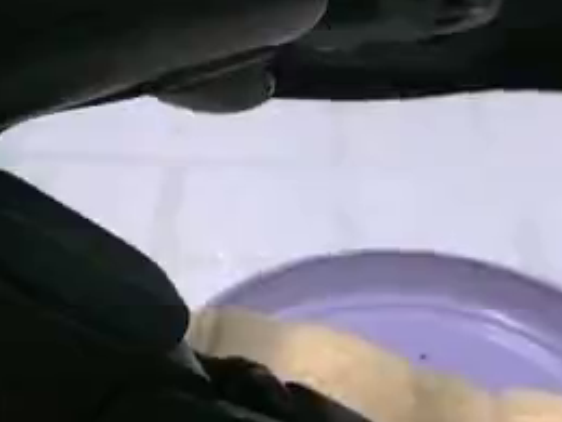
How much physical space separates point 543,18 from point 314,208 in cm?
51.4

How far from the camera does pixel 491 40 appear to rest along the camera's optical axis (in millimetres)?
870

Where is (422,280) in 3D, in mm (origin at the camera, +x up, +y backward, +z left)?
(-29, -356, -60)

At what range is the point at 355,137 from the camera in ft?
1.670

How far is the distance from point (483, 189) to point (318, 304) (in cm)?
15.1

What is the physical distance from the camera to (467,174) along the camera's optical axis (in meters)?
0.473

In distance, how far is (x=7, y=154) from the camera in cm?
47.9

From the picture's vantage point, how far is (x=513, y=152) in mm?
497

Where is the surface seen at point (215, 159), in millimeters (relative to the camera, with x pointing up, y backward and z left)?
(29, -481, 36)

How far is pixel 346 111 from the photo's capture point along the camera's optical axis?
0.539m

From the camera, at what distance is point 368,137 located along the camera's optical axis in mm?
510

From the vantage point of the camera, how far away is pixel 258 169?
47.2cm

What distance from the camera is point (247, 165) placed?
18.76 inches

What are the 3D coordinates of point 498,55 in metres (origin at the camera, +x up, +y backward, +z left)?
(0.162, -0.876, -0.225)
